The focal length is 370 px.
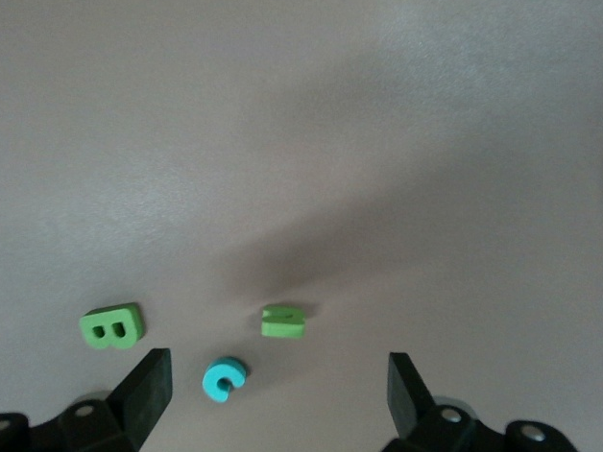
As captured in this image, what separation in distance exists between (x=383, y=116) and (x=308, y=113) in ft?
0.138

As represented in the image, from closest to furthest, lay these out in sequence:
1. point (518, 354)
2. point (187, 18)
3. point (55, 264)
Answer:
point (187, 18) → point (55, 264) → point (518, 354)

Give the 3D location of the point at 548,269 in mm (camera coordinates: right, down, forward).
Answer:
(155, 27, 230)

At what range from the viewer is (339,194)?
8.46 inches

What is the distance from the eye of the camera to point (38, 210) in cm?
20.9

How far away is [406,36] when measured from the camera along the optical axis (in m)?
0.200

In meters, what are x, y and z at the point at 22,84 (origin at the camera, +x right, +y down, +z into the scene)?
(-0.147, -0.074, 0.196)

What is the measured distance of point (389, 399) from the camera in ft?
0.480

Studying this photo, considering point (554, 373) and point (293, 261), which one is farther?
point (554, 373)

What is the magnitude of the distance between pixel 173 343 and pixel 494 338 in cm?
20.3

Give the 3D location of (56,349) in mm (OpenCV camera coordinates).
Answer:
(-150, 76, 225)

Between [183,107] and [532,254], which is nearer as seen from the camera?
[183,107]

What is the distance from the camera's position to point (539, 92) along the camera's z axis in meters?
0.209

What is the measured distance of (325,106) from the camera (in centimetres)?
20.5

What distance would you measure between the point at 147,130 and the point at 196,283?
3.59 inches

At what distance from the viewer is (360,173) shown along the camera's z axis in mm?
213

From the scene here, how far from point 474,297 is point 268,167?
0.493 ft

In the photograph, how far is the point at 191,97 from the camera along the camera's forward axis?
0.660 ft

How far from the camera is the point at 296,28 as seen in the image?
19.7 cm

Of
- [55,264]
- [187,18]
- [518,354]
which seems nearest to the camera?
[187,18]

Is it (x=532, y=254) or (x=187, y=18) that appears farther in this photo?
(x=532, y=254)

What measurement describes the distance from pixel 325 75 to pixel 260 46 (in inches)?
1.49

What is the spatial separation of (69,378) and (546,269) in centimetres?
30.5
